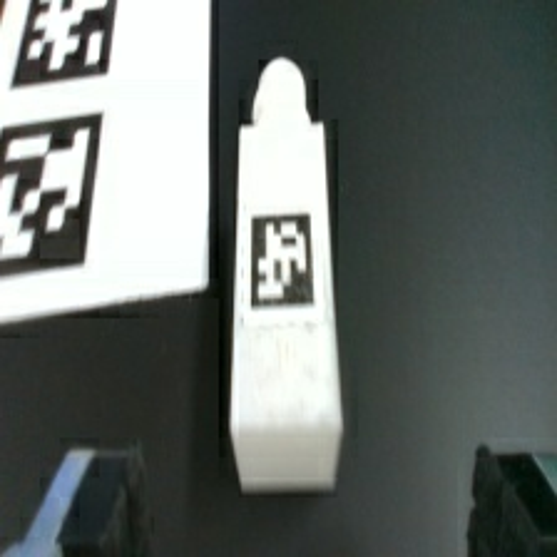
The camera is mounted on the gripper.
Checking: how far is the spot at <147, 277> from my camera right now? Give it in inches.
Roughly 6.2 inches.
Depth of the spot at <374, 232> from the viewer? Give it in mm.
Roughly 164 millimetres.
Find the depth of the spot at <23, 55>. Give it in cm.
Roughly 19.9 centimetres.
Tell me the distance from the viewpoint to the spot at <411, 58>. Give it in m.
Roughly 0.195 metres.
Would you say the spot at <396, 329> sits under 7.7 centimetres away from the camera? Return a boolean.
False
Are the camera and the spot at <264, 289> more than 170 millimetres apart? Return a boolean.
False
